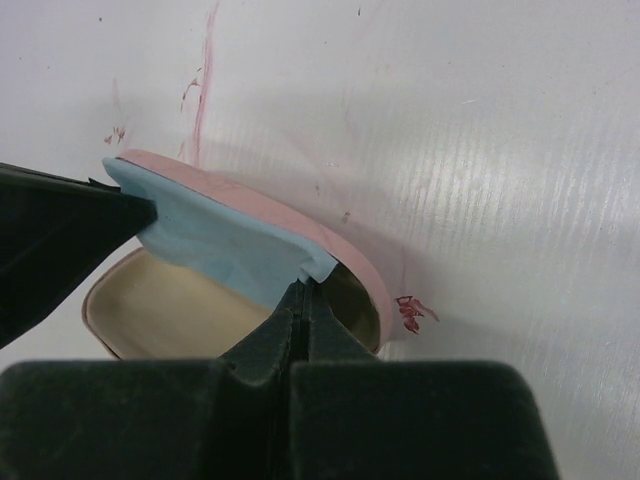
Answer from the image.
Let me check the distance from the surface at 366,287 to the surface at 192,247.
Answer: 0.104m
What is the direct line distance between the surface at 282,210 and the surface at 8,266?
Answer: 0.102m
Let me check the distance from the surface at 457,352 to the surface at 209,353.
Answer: 0.124m
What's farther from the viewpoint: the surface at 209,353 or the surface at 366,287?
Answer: the surface at 209,353
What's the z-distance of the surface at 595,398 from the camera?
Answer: 0.126m
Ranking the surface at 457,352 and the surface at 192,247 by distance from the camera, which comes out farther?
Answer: the surface at 192,247
